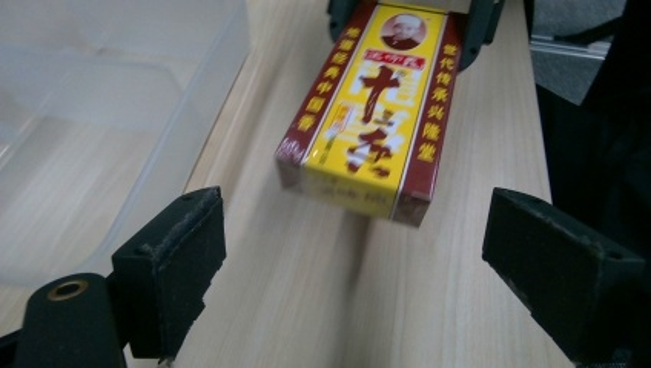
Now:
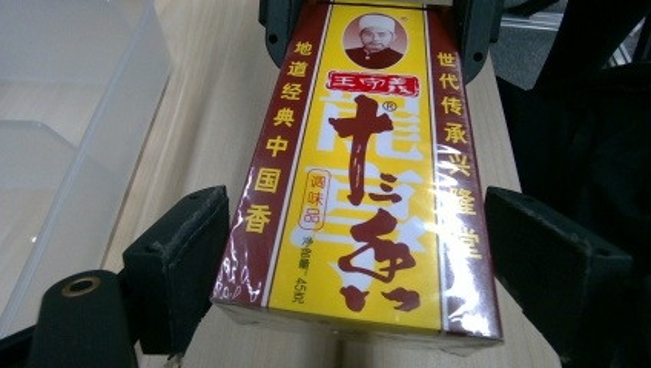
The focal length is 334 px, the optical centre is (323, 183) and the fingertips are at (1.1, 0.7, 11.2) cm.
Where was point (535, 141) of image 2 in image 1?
[571, 147]
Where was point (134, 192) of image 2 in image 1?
[211, 141]
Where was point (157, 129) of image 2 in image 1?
[234, 95]
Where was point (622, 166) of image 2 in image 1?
out of view
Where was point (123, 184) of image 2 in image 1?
[204, 133]
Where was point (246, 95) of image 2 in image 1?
[308, 75]
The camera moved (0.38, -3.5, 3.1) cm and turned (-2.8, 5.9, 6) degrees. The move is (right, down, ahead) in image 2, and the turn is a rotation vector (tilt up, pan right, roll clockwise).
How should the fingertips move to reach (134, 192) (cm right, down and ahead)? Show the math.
In image 1: (211, 141)
Lens distortion: small
Without the rotation = (211, 141) rotated by (2.8, -5.9, -6) degrees = (165, 137)
Shift in y = 137 - 192 = -55 px
Pixels from centre = 137 - 183 = -46 px
Depth = (focal length * move down - pixels from centre * move ahead) / shift = (334 * (-3.5) - (-46) * 3.1) / (-55) = (-1169 - (-142.6)) / (-55) = -1026.4 / (-55) = 18.7 cm
Right of the camera = (x - centre x) * depth / focal length = (134 - 323) * 18.7 / 334 = -10.6 cm
Down from the camera = (y - centre y) * depth / focal length = (192 - 183) * 18.7 / 334 = 0.5 cm
Offset = (right, down, depth) - fingertips = (-10.6, 0.5, 18.7) - (1.1, 0.7, 11.2) = (-11.7, -0.2, 7.5) cm
Is that point where the fingertips would close? no
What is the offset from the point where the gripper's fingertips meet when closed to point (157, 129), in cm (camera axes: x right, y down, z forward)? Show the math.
In image 1: (234, 95)
Lens distortion: small
Without the rotation = (234, 95) rotated by (2.8, -5.9, -6) degrees = (184, 86)
Shift in y = 86 - 129 = -43 px
Pixels from centre = 86 - 183 = -97 px
Depth = (focal length * move down - pixels from centre * move ahead) / shift = (334 * (-3.5) - (-97) * 3.1) / (-43) = (-1169 - (-300.7)) / (-43) = -868.3 / (-43) = 20.2 cm
Right of the camera ≈ -10.2 cm
Down from the camera ≈ -3.3 cm
Offset = (right, down, depth) - fingertips = (-10.2, -3.3, 20.2) - (1.1, 0.7, 11.2) = (-11.3, -4.0, 9.0) cm
Is that point where the fingertips would close? no
